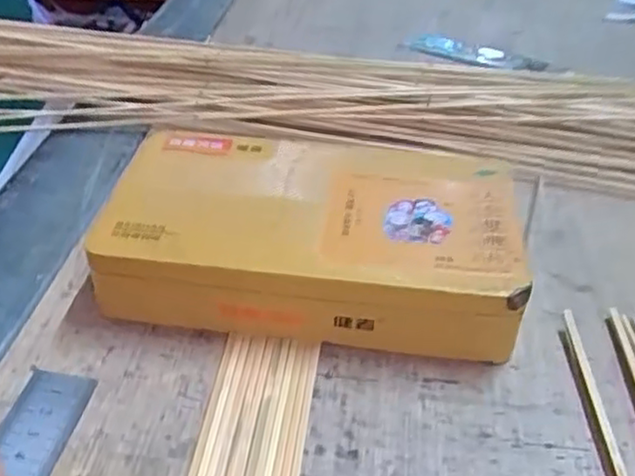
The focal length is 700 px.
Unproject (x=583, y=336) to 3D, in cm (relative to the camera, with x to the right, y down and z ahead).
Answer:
(11.8, 4.4, 31.2)

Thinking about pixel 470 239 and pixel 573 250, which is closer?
pixel 470 239

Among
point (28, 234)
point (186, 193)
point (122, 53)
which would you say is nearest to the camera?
point (186, 193)

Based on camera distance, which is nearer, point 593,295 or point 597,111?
point 593,295

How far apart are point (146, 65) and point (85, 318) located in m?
0.227

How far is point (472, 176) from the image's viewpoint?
342mm

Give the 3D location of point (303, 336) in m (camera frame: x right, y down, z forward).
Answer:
(-0.006, 0.042, 0.301)

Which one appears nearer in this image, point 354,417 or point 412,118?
point 354,417

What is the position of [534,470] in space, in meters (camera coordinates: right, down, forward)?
(0.079, 0.085, 0.256)

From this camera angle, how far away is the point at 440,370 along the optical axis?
0.964 feet

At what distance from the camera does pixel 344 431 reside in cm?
26.8

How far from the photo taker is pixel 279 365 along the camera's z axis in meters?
0.288

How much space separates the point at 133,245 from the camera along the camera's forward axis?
0.294 m

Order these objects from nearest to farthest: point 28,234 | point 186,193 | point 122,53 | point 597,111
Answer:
point 186,193
point 28,234
point 597,111
point 122,53

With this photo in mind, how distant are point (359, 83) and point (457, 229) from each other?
17.6 centimetres

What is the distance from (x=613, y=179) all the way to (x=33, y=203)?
32.5 cm

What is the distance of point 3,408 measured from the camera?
27.1 cm

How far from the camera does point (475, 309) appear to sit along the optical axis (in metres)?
0.280

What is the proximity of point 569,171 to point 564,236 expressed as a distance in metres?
0.058

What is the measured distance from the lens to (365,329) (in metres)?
0.293

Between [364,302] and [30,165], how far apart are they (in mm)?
228

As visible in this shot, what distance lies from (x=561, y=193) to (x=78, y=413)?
27.9cm

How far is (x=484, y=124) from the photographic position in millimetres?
432
